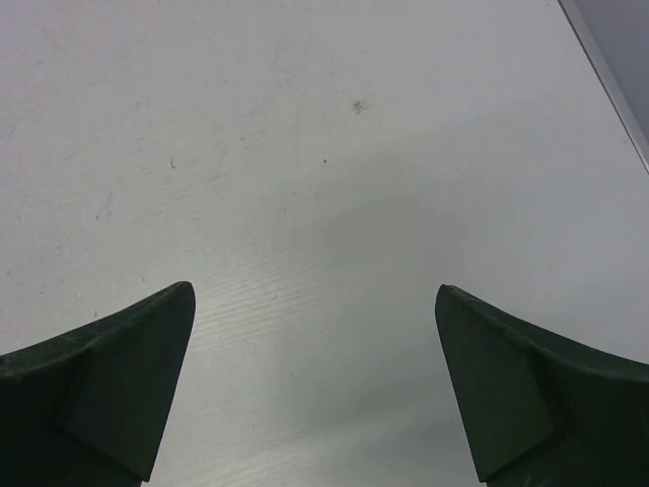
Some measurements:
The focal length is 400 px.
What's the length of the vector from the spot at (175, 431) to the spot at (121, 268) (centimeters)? Roughly 11.4 cm.
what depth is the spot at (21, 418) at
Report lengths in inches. Roughly 2.5 in.
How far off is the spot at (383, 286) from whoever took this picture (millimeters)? Roughly 268 mm.
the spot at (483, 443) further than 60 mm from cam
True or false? True.
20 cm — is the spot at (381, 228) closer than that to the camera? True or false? False.
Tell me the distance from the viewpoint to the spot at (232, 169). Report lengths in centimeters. Roughly 29.0 cm.
